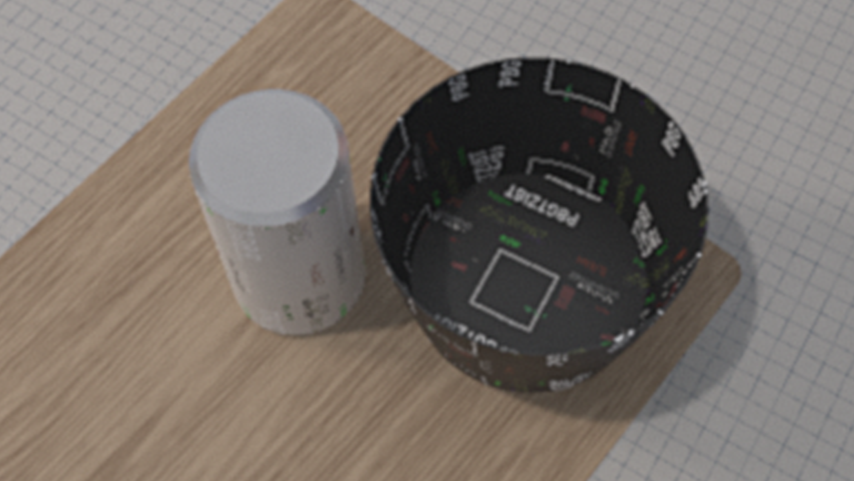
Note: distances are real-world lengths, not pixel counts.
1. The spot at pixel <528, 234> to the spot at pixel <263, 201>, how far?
Approximately 16.7 centimetres
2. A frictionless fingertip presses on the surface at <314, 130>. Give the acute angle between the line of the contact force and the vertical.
Approximately 0 degrees
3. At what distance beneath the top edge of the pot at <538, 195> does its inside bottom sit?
Approximately 8.2 centimetres
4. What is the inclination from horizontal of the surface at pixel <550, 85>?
Approximately 81 degrees
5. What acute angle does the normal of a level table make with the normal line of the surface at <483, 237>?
Approximately 0 degrees
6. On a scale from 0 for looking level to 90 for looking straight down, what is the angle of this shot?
Approximately 63 degrees
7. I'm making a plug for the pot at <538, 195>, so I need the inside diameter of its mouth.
Approximately 14.4 centimetres
